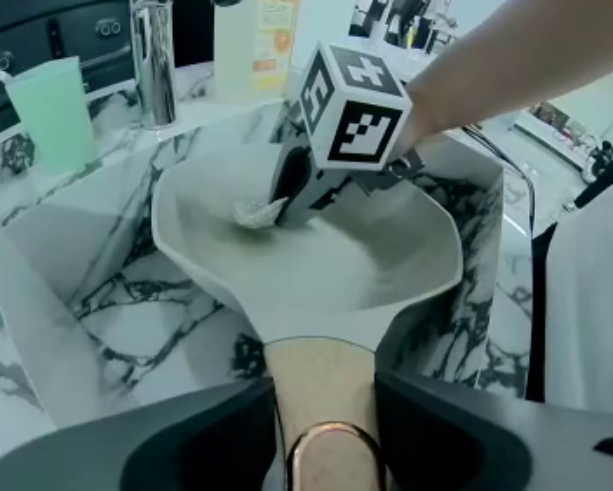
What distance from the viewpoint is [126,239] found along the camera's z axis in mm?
274

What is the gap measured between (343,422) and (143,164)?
0.291 m

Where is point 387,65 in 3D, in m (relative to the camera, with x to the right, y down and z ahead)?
(0.067, -0.154, 0.195)

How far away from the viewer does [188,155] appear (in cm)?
29.5

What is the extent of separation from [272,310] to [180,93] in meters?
0.338

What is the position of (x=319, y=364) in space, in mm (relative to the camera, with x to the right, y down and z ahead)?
(6, 53, 110)

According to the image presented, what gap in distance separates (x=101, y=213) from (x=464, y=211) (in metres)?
0.432

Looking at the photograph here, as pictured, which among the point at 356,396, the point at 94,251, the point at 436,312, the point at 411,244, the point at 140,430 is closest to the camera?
the point at 140,430

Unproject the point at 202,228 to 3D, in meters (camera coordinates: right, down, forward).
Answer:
(-0.123, -0.020, 0.305)

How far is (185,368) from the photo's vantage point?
0.232 m

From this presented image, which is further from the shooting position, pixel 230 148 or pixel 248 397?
pixel 230 148

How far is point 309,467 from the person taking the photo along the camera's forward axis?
7.0cm

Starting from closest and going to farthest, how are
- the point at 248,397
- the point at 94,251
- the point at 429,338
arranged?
the point at 248,397, the point at 429,338, the point at 94,251

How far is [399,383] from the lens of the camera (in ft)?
0.260

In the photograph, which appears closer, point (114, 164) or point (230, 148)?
point (114, 164)

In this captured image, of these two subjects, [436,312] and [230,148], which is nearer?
[436,312]

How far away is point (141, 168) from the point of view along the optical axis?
0.251 metres

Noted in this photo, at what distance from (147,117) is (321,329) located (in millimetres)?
296

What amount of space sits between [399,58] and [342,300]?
105.7cm

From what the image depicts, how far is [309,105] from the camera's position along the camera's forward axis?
20.7 cm

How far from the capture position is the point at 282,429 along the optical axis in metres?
0.086

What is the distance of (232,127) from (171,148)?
0.092 m

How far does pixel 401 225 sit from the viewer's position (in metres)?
0.331
